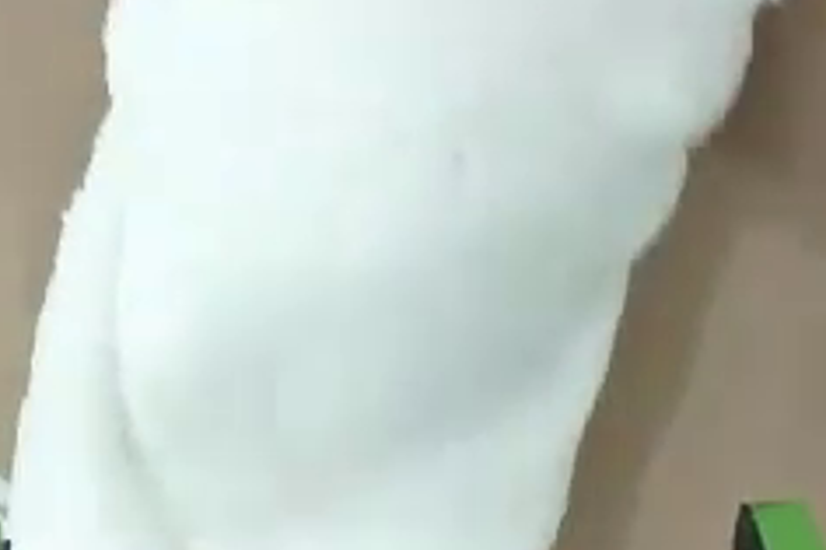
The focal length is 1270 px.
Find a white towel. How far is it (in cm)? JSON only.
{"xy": [425, 169], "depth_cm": 13.9}
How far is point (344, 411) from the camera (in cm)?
14.7
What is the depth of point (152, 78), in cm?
14.7
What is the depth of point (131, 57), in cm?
15.1
